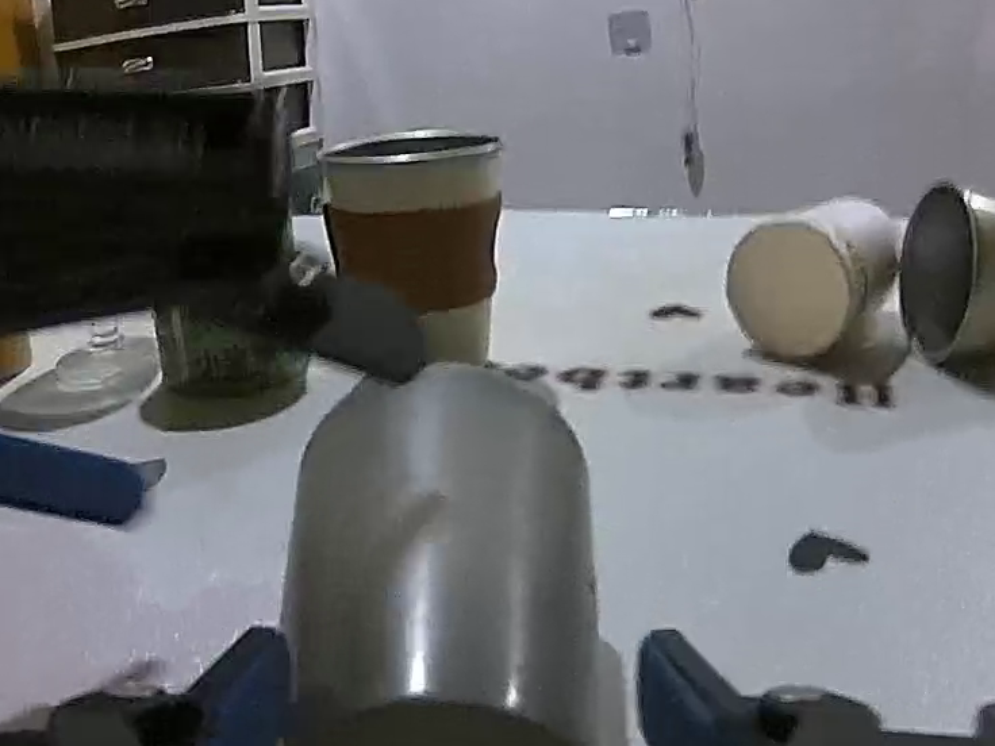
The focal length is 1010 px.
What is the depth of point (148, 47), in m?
1.238
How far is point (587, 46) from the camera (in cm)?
128.4
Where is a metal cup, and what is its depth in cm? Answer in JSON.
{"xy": [992, 276], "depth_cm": 37.8}
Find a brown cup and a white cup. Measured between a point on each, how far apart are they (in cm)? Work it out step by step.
Brown cup: pixel (415, 203), depth ≈ 40.2 cm
White cup: pixel (805, 276), depth ≈ 41.9 cm
Offset across the image ≈ 17.0 cm
Depth offset = 41.9 - 40.2 = 1.7 cm
Straight-line distance = √(offset across the image² + depth offset²) = √(17.0² + 1.7²) = 17.1 cm
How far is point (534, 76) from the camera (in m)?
1.322
